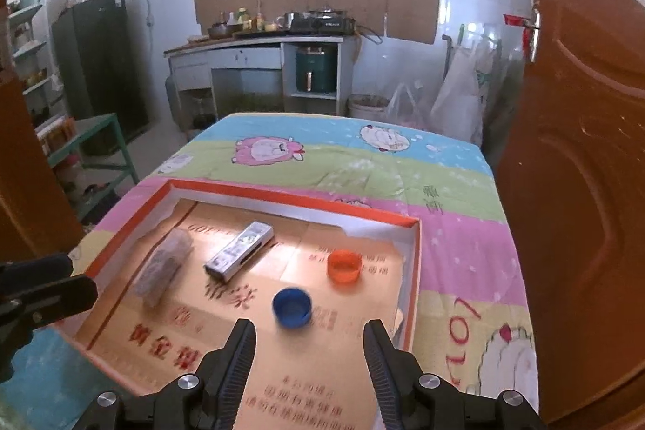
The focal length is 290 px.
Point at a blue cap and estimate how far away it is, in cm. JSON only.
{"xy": [292, 303], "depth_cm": 21.9}
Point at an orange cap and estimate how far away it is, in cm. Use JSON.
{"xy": [344, 263], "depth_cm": 25.1}
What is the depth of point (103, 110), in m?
1.768
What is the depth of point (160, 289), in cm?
23.6
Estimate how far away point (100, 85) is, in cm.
162.1
